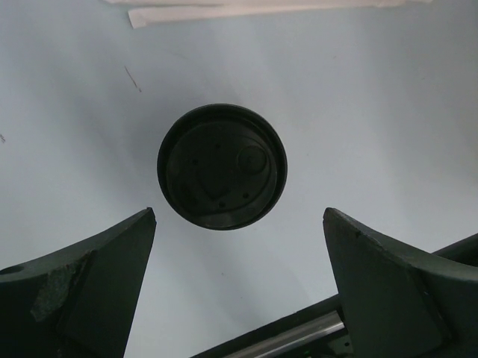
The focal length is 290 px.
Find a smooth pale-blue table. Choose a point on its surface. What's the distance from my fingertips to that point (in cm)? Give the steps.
Where the fingertips would meet: at (237, 216), depth ≈ 14.9 cm
Smooth pale-blue table: at (388, 112), depth ≈ 28.2 cm
Ahead = object depth - fingertip depth = 28.2 - 14.9 = 13.3 cm
Right of the fingertips ≈ 14.5 cm
Down from the fingertips ≈ -8.5 cm
Straight-line distance = √(ahead² + right² + down²) = √(13.3² + 14.5² + (-8.5)²) = 21.4 cm
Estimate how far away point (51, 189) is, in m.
0.290
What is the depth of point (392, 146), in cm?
29.4
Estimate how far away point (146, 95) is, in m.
0.268
